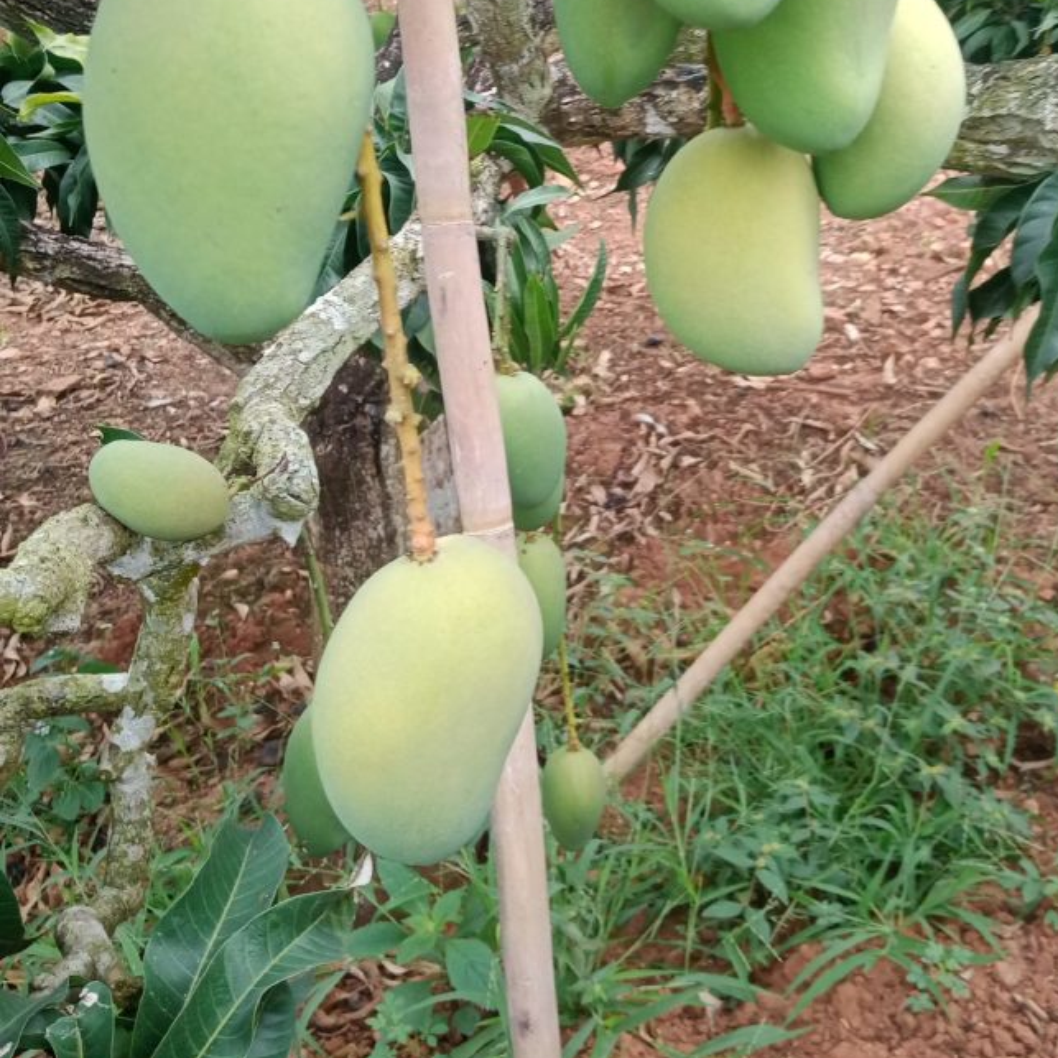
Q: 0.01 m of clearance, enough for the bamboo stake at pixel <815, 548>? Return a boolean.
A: false
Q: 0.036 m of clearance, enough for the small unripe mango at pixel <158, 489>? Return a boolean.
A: false
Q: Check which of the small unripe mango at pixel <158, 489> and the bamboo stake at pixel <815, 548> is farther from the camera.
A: bamboo stake
